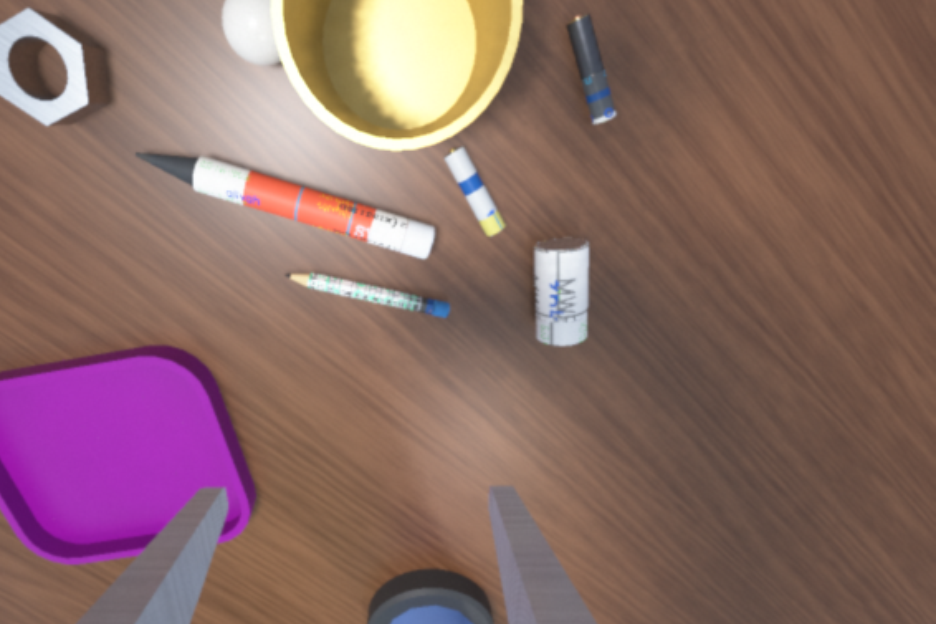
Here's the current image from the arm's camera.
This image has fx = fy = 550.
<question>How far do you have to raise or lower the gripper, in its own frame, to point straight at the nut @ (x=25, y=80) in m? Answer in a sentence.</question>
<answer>Relative to where the jaws point in the wrist view, the nut @ (x=25, y=80) is 0.095 m up.</answer>
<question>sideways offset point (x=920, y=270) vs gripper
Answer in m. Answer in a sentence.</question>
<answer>The left/right displacement of point (x=920, y=270) relative to the tool tip is 0.288 m right.</answer>
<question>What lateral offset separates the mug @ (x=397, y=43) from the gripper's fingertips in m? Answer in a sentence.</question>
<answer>To be in line with the mug @ (x=397, y=43), the fingertips should slide 0.009 m right.</answer>
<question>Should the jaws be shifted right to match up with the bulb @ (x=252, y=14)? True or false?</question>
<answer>false</answer>
